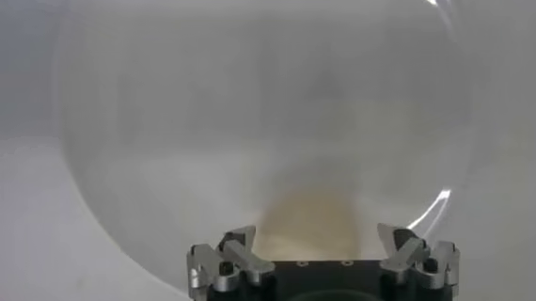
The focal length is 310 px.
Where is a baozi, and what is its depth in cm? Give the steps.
Position in the image: (312, 217)
Endpoints: (257, 224), (357, 224)
Size in the image = 357 - 257 = 100 px
Actual size ≈ 8.5 cm
Depth = focal length * actual size / size in the image = 310 * 8.5 / 100 = 26.4 cm
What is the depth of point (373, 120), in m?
0.264
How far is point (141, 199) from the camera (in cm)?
23.7
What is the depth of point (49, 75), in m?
0.225
